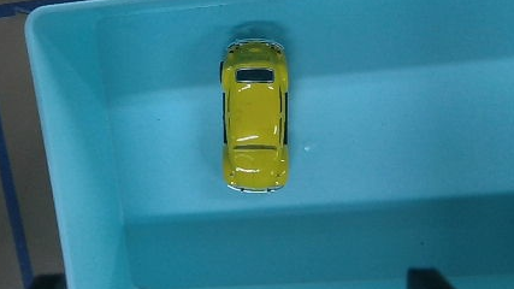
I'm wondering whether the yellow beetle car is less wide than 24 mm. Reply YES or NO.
NO.
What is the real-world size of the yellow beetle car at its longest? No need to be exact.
109 mm.
